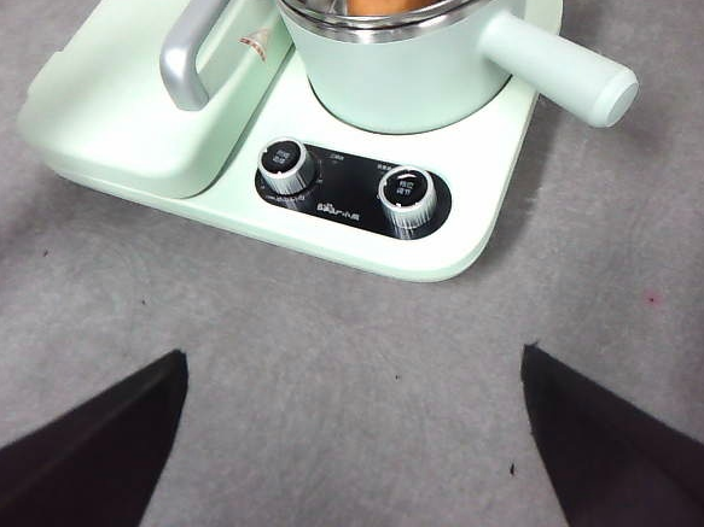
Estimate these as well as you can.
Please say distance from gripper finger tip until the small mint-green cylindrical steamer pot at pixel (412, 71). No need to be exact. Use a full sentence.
Distance from the claw tips to the small mint-green cylindrical steamer pot at pixel (412, 71) is estimated at 0.23 meters.
